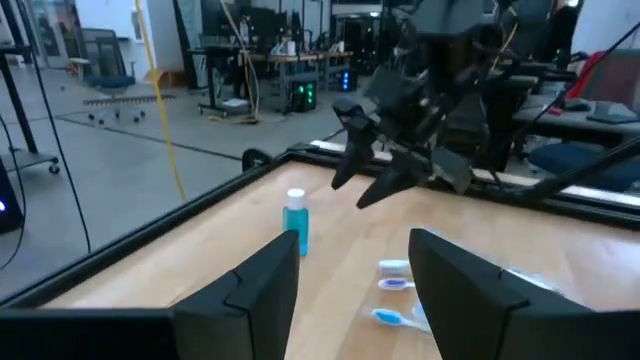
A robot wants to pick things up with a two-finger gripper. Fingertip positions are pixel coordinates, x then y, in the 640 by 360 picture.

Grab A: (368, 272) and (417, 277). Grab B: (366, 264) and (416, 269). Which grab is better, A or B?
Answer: B

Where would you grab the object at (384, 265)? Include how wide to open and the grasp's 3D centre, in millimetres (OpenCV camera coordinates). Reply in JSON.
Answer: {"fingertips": [[367, 267], [415, 270]], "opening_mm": 61, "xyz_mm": [88, 110, 414]}

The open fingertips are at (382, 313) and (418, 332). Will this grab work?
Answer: No

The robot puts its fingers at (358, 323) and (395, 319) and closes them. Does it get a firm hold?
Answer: No

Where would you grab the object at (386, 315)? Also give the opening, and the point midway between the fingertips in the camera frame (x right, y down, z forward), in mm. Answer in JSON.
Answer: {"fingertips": [[390, 308], [410, 337]], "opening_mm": 40, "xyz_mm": [80, 144, 334]}

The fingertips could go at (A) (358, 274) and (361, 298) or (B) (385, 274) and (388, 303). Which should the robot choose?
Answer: B

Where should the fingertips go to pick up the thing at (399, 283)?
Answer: [[391, 276], [397, 300]]

